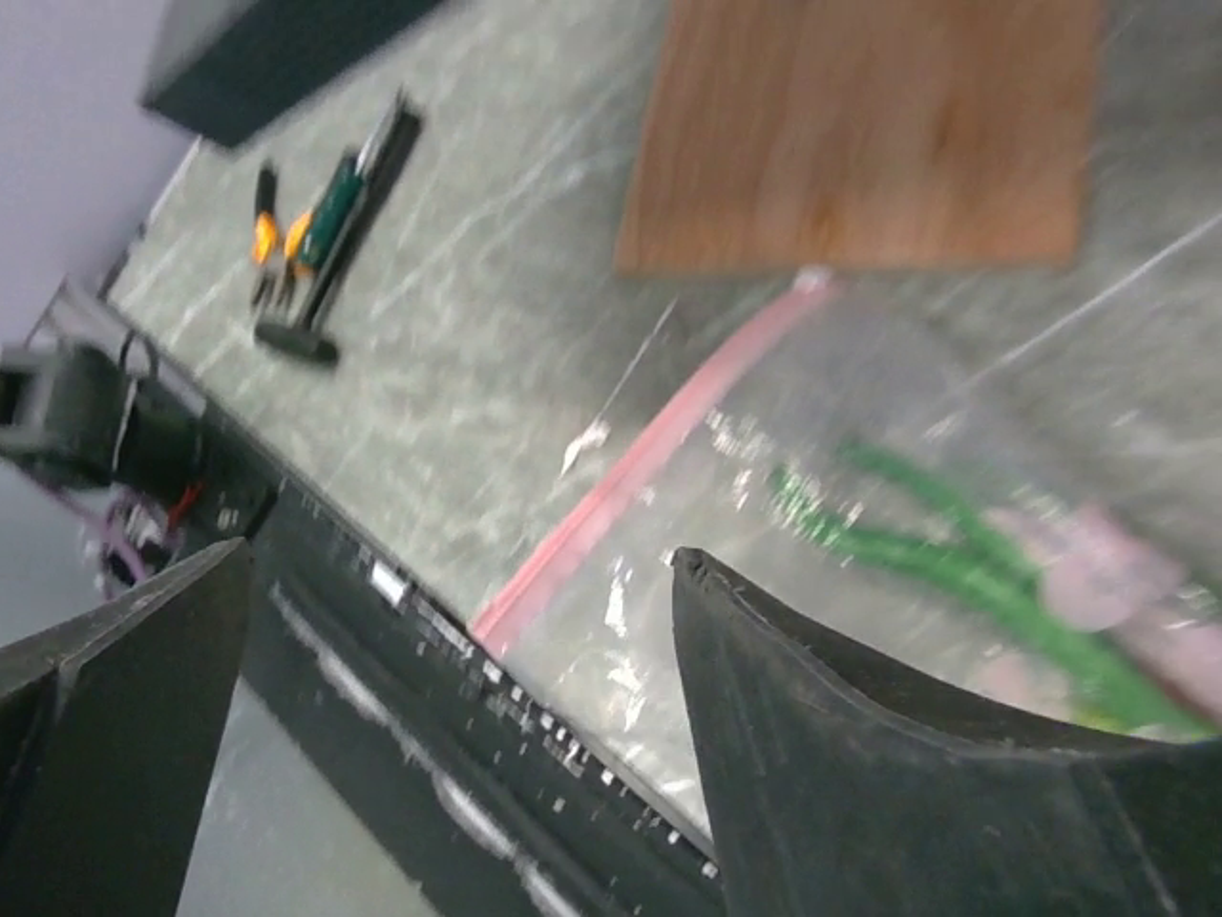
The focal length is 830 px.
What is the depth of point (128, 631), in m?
0.099
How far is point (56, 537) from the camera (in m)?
0.689
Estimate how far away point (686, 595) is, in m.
0.134
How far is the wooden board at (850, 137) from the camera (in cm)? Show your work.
Physical size: about 22.1 cm
Opposite edges: (644, 137), (1089, 137)
Size in the image = 1089 - 644 = 445 px
Distance = focal length * physical size / size in the image = 830 * 22.1 / 445 = 41.2 cm
